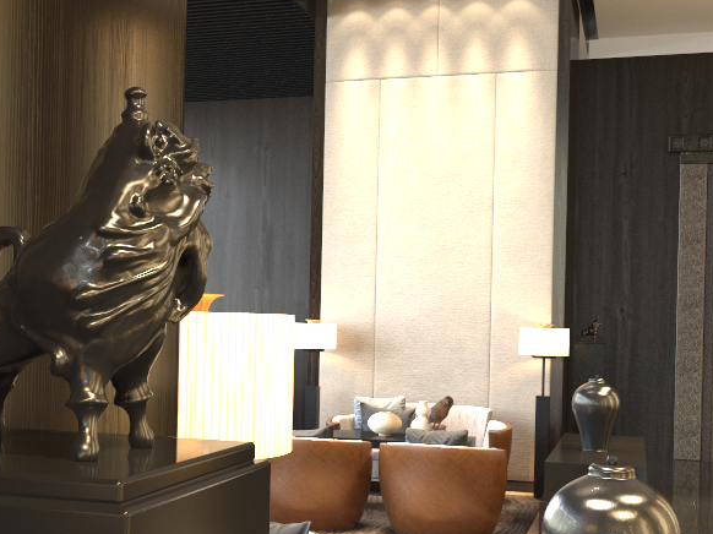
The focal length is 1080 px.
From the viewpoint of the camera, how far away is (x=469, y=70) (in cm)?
909

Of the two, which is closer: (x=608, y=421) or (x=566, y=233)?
(x=608, y=421)

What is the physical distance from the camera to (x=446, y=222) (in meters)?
9.07

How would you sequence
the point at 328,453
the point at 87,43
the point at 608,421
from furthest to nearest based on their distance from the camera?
the point at 608,421 > the point at 328,453 > the point at 87,43

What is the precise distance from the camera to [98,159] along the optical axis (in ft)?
2.27

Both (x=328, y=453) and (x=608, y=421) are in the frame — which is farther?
(x=608, y=421)

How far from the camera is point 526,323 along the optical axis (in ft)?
29.0

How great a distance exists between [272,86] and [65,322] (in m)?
11.6

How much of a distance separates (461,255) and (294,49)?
285 centimetres

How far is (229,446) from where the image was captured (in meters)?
0.75

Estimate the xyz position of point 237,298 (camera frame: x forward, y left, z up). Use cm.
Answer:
(1266, 140, -37)

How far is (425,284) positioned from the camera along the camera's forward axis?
29.8ft

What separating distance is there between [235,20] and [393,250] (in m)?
2.45

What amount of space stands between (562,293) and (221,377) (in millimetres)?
7524

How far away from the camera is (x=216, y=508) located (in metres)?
0.68

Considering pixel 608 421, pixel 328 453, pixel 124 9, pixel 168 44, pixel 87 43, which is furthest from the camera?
pixel 608 421

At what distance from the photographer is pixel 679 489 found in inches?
362

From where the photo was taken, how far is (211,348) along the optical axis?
1480 millimetres

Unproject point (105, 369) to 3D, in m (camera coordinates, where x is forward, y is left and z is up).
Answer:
(0.66, 0.15, -0.06)

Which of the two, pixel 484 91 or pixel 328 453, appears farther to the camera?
pixel 484 91

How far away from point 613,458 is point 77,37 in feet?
6.02

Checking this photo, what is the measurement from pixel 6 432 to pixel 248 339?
2.39 feet

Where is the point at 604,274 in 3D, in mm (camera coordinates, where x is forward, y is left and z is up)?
(11676, -2594, -93)
